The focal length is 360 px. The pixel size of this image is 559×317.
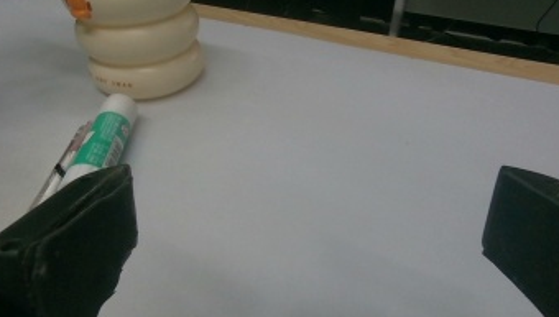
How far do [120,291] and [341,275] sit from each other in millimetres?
111

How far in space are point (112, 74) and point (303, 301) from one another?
23.3cm

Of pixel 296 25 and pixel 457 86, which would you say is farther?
pixel 296 25

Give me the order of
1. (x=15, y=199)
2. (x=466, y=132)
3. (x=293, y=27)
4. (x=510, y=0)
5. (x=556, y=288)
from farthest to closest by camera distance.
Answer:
(x=510, y=0), (x=293, y=27), (x=466, y=132), (x=15, y=199), (x=556, y=288)

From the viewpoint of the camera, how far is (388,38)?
18.22 inches

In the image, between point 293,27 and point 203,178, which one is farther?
point 293,27

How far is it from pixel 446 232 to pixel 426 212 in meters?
0.016

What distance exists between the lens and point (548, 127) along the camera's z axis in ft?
0.913

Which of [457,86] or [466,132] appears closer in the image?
[466,132]

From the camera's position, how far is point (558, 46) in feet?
5.612

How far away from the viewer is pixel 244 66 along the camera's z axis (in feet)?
1.175

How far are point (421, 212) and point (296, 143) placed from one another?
98 mm

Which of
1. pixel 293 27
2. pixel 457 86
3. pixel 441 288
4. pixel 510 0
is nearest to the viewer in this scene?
pixel 441 288

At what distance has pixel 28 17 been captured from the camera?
0.475m

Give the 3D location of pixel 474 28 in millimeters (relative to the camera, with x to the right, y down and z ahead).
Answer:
(994, -663, 1831)

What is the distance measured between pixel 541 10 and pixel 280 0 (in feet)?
3.598

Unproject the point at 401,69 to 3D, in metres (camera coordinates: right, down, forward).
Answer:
(0.120, -0.087, 0.352)

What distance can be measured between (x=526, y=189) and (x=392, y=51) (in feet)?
1.278

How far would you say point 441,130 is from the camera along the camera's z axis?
0.905 feet

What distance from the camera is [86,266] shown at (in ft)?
0.210

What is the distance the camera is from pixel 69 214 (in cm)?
6.1

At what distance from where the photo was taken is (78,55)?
0.382 m

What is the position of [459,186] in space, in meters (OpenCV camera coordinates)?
(0.116, 0.018, 0.231)
